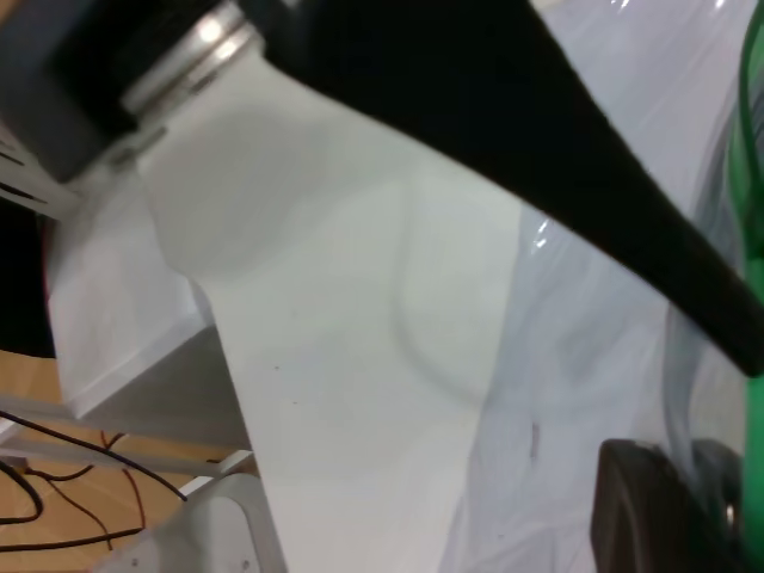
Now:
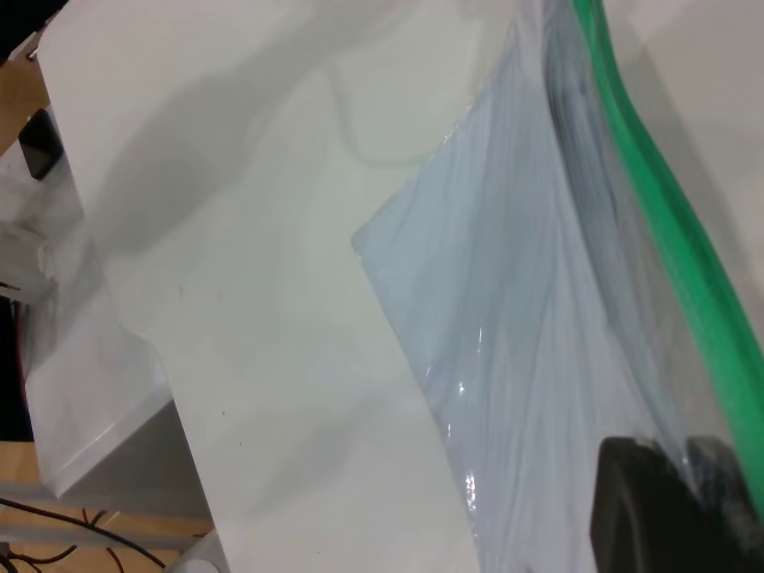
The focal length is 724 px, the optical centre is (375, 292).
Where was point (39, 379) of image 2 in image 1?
[65, 297]
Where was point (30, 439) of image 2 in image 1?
[51, 356]
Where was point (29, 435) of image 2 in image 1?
[50, 351]
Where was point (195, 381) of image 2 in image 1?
[249, 330]
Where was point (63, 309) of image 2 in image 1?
[92, 228]
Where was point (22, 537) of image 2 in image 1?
[39, 454]
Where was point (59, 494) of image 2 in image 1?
[80, 414]
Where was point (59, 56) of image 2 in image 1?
out of view
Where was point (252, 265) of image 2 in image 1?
[319, 210]
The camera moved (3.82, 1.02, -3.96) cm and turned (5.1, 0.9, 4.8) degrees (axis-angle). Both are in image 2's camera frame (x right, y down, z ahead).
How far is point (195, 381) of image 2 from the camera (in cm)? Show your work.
Same point in image 1: (249, 330)
Lens distortion: small
Corrected for the turn = (249, 330) rotated by (-5.1, -0.9, -4.8) degrees = (242, 406)
Parallax in x = 242 - 195 = 47 px
Pixels from centre = 242 - 375 = -133 px
Depth = (focal length * move right - pixels from centre * move ahead) / parallax = (724 * 3.82 - (-133) * (-3.96)) / 47 = (2765.68 - 526.68) / 47 = 2239 / 47 = 47.6 cm
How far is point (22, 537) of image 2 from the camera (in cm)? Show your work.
Same point in image 1: (39, 454)
Lens distortion: small
Corrected for the turn = (39, 454) rotated by (-5.1, -0.9, -4.8) degrees = (34, 554)
Parallax in y = 554 - 537 = 17 px
Pixels from centre = 554 - 292 = 262 px
Depth = (focal length * move down - pixels from centre * move ahead) / parallax = (724 * 1.02 - 262 * (-3.96)) / 17 = (738.48 - (-1037.52)) / 17 = 1776 / 17 = 104.5 cm
